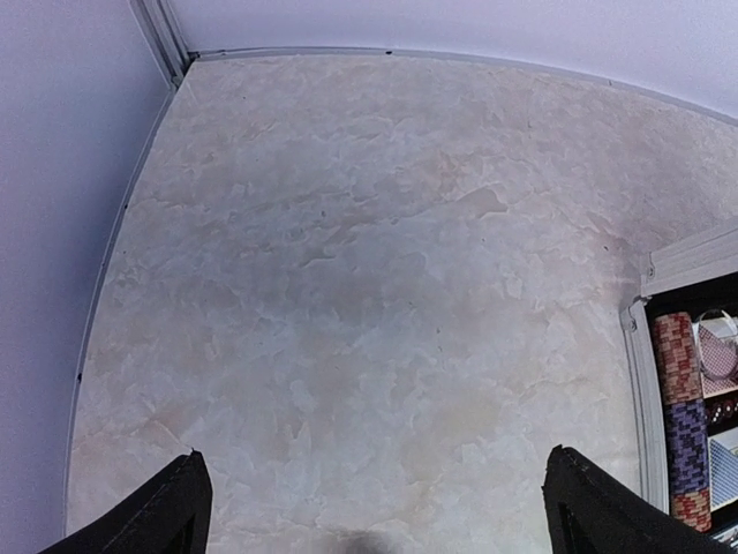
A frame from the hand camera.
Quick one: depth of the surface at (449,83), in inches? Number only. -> 15.4
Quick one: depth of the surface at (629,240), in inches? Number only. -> 12.7
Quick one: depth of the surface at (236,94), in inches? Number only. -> 15.5
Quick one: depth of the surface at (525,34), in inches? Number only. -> 15.4
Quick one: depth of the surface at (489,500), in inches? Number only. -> 9.8
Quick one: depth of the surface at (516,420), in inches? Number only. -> 10.6
